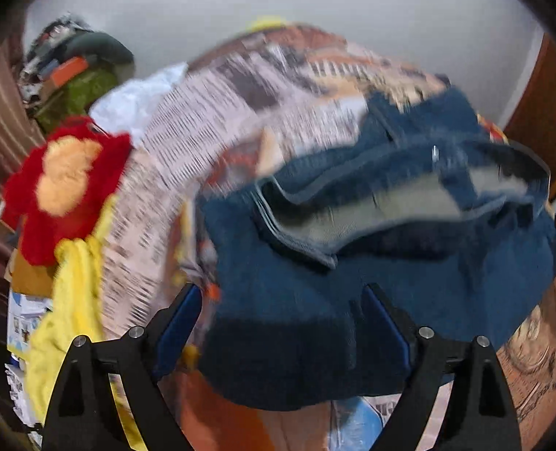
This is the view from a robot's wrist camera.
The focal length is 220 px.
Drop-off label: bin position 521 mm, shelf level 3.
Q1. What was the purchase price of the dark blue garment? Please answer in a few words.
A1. The photo cannot tell.

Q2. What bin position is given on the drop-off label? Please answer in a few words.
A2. 521 mm

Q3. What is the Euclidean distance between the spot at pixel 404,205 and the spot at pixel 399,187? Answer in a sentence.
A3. A straight line from the spot at pixel 404,205 to the spot at pixel 399,187 would be 1.8 centimetres long.

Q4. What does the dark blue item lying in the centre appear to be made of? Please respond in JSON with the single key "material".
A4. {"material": "fabric"}

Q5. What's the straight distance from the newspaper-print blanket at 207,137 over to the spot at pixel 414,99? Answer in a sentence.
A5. The newspaper-print blanket at 207,137 and the spot at pixel 414,99 are 32.2 centimetres apart.

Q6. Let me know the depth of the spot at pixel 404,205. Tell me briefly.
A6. The spot at pixel 404,205 sits 17.5 centimetres from the camera.

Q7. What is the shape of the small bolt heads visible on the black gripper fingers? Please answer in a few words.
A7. They are round.

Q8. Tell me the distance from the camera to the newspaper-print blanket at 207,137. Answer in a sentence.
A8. By my estimate, the newspaper-print blanket at 207,137 is 29.4 centimetres from the camera.

